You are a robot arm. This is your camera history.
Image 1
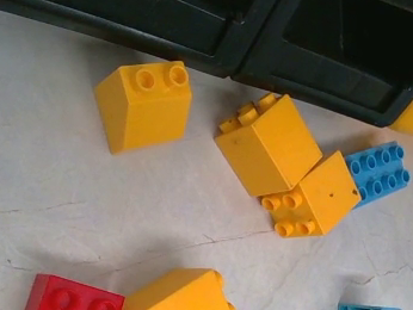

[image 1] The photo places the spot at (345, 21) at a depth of 32 centimetres.
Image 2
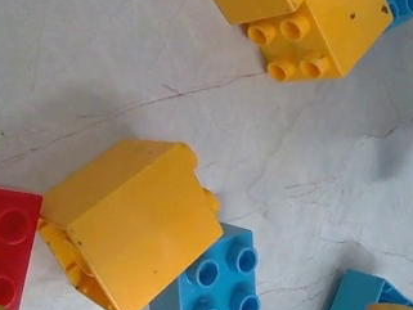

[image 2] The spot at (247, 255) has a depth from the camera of 17 centimetres.
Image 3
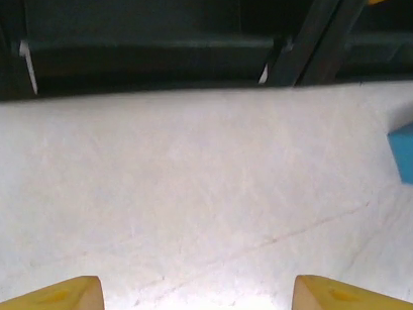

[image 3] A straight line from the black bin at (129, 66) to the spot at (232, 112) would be 7 centimetres long.
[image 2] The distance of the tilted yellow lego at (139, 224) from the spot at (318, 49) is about 9 centimetres.
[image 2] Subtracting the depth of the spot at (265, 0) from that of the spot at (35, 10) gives -2 centimetres.
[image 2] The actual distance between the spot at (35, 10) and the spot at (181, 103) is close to 6 centimetres.
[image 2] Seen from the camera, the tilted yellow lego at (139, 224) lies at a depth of 13 centimetres.
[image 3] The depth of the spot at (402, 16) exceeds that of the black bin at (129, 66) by 8 centimetres.
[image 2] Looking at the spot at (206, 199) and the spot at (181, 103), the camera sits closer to the spot at (206, 199).
